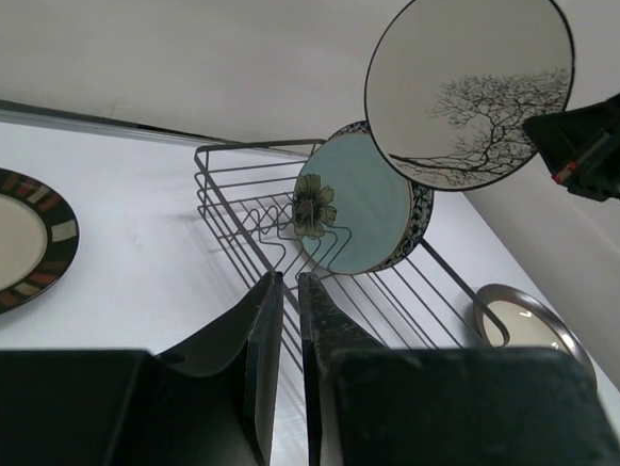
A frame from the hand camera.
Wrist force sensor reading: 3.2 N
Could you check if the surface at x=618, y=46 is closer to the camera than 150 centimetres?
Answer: yep
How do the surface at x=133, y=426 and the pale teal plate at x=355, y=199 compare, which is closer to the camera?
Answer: the surface at x=133, y=426
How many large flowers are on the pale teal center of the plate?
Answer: One
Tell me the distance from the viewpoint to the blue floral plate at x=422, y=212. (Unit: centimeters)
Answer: 52.9 centimetres
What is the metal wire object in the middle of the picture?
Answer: A dish rack
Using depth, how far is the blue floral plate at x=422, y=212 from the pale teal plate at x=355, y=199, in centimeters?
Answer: 9.8 centimetres
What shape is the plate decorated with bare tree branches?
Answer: Round
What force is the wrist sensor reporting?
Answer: The wrist sensor is reporting a force of 3.2 N.
